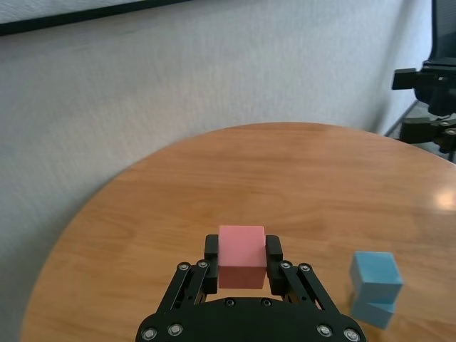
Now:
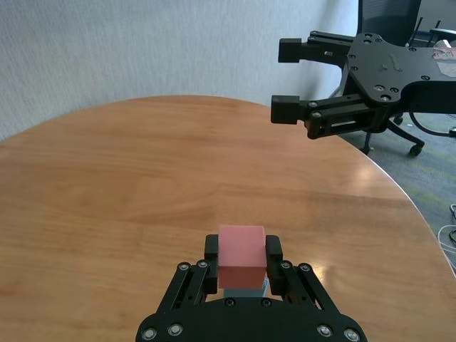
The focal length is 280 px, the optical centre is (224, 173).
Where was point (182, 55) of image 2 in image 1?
[264, 87]
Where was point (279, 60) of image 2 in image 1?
[392, 88]
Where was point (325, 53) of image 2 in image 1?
[440, 78]
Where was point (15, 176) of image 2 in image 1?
[147, 193]
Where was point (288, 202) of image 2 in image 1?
[395, 217]
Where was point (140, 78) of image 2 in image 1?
[231, 109]
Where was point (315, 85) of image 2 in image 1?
[384, 107]
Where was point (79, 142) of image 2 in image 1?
[191, 165]
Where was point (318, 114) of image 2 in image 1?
[452, 131]
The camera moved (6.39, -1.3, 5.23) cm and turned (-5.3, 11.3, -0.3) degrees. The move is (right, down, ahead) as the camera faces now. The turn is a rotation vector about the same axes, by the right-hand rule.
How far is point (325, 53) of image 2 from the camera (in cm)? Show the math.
In image 1: (440, 78)
Lens distortion: small
Without the rotation = (440, 78) rotated by (5.3, -11.3, 0.3) degrees = (369, 62)
Shift in x = 369 - 325 = 44 px
Pixels from centre = 369 - 224 = 145 px
Depth = (focal length * move right - pixels from centre * move ahead) / shift = (280 * 6.39 - 145 * 5.23) / 44 = (1789.2 - 758.35) / 44 = 1030.85 / 44 = 23.4 cm
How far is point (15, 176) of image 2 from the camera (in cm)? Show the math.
In image 1: (147, 193)
Lens distortion: small
Without the rotation = (147, 193) rotated by (5.3, -11.3, 0.3) degrees = (84, 167)
Shift in x = 84 - 15 = 69 px
Pixels from centre = 84 - 224 = -140 px
Depth = (focal length * move right - pixels from centre * move ahead) / shift = (280 * 6.39 - (-140) * 5.23) / 69 = (1789.2 - (-732.2)) / 69 = 2521.4 / 69 = 36.5 cm
